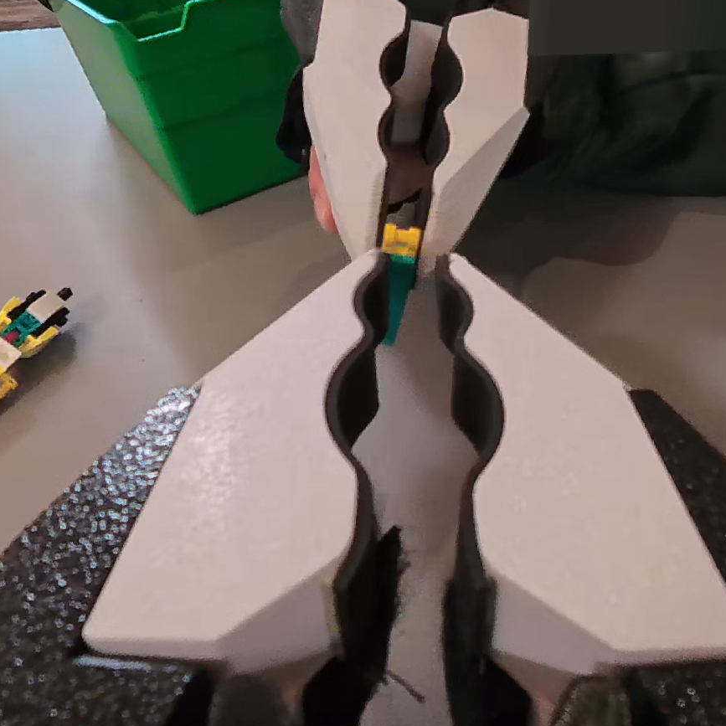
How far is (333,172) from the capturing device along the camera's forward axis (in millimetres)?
171

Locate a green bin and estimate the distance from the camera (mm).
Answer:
[184, 45], 300 mm

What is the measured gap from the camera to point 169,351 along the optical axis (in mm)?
286

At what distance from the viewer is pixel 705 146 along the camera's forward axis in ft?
0.977

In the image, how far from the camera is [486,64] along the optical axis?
18.8 cm

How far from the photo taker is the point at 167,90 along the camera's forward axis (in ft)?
1.018

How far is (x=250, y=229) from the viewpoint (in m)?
0.346

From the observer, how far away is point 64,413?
0.881ft

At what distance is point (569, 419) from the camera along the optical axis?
89 mm
